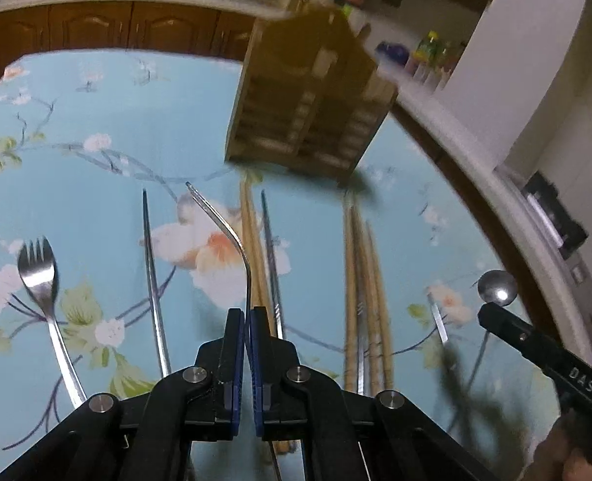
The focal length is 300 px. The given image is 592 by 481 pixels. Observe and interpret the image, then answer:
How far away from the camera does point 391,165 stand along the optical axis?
1.461 feet

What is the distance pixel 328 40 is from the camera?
0.267 m

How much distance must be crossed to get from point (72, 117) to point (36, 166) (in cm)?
9.6

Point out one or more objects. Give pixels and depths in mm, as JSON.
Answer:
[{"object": "fork", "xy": [226, 231], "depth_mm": 233}, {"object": "floral tablecloth", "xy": [62, 173], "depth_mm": 204}, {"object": "chopsticks", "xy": [366, 290], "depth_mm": 258}]

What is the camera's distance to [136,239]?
0.200 meters

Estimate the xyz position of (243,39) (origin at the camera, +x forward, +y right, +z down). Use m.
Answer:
(1.064, -0.187, -0.849)

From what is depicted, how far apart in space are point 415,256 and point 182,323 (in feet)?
0.821

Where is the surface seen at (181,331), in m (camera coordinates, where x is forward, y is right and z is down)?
(0.174, -0.070, 0.057)

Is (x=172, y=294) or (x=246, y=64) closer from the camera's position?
(x=172, y=294)

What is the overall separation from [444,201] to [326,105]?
0.287 meters

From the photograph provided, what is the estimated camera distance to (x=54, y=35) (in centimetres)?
69.4

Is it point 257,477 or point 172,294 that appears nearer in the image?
point 257,477

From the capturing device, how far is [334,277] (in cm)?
25.5

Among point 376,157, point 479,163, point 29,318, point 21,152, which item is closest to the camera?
point 29,318

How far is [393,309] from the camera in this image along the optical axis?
0.258 m

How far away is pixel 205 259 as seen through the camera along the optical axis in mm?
214

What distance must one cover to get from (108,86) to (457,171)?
0.647 meters

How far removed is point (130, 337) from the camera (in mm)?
156
